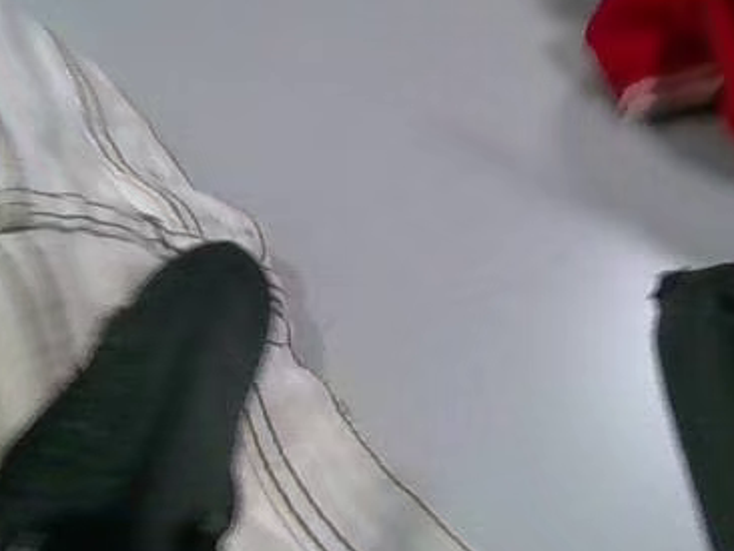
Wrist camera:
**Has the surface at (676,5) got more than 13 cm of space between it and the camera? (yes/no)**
yes

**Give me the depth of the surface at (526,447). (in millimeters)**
about 208 mm

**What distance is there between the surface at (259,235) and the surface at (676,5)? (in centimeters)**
about 16.6 cm

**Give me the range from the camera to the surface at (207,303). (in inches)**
about 3.5 in

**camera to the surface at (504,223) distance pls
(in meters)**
about 0.268 m

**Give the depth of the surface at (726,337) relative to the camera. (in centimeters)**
about 8.2 cm

